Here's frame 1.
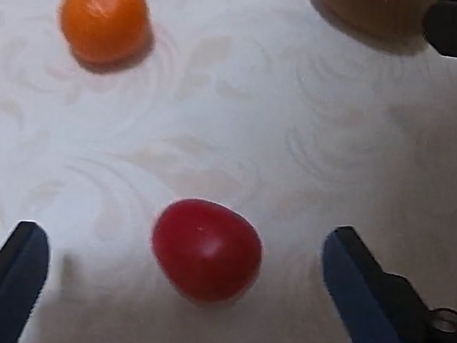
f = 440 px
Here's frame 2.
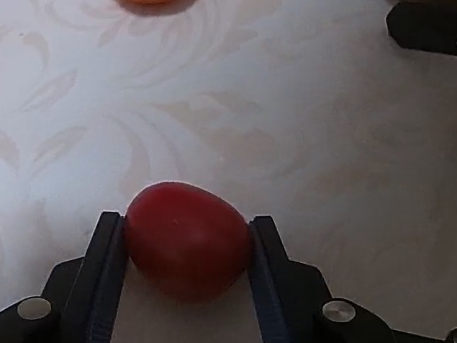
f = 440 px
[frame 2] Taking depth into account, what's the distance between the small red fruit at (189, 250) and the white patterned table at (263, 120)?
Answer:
Looks like 2.4 in.
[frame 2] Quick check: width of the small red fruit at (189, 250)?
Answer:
About 1.3 in, judging by the image.
